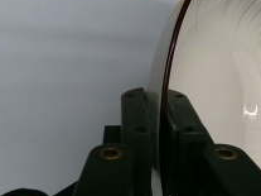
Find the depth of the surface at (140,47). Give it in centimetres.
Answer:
20.1 centimetres.
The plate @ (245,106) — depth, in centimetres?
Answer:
19.9 centimetres.
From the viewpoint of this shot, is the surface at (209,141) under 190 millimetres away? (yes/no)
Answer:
Yes.
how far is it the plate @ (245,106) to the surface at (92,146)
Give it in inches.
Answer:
4.5 inches.
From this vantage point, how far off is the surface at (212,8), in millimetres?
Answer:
170 millimetres.
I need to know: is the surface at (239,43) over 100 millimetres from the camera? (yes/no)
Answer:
Yes.
